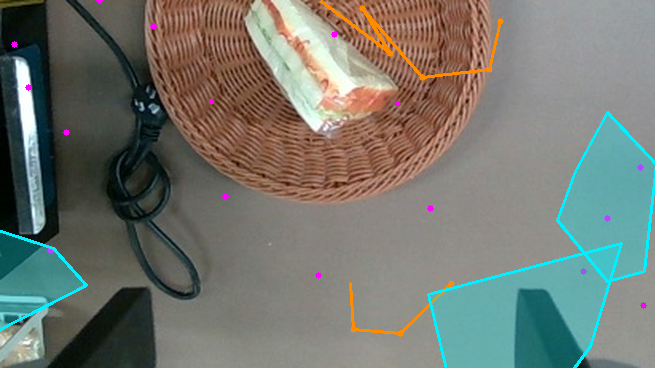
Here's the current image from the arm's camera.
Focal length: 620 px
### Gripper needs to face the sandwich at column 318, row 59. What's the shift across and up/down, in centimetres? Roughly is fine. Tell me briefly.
Just 4 cm left and 3 cm up.

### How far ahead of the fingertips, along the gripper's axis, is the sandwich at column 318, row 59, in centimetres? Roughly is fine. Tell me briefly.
Close to 32 cm.

